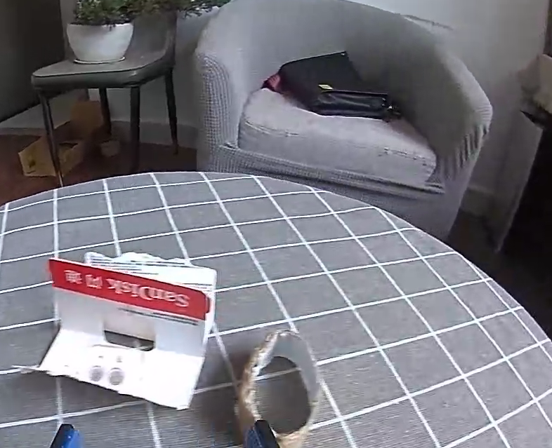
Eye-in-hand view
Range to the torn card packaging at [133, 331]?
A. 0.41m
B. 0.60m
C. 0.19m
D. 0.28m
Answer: C
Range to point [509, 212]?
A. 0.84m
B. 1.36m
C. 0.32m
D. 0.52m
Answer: B
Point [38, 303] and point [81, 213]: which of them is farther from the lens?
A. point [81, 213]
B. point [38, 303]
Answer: A
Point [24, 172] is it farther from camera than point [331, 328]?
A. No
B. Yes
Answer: B
